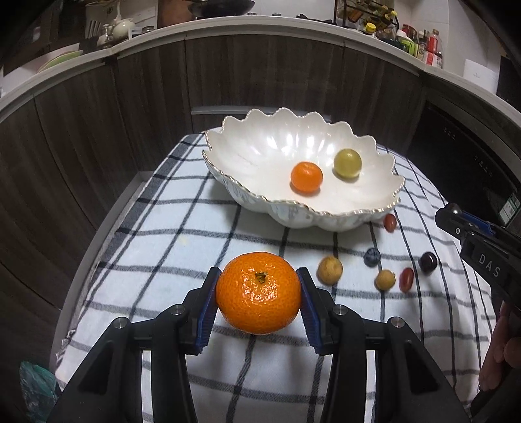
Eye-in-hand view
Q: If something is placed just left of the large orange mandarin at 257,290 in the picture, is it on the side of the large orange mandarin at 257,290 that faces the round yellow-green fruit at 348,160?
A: no
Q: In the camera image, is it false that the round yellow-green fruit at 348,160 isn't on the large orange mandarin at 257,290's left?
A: no
